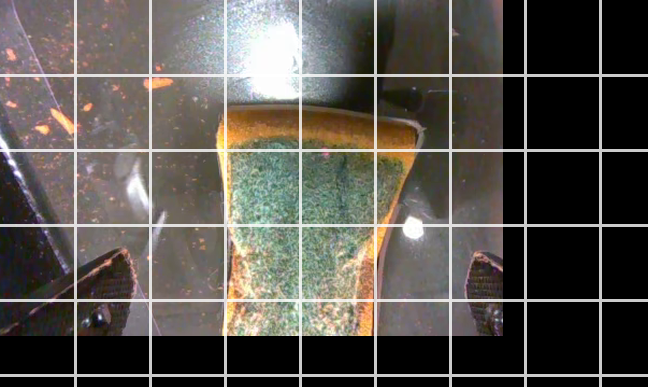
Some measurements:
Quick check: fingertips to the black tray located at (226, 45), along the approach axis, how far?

4 centimetres.

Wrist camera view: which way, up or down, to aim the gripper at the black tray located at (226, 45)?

Up.

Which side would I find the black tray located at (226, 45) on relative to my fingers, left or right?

Left.

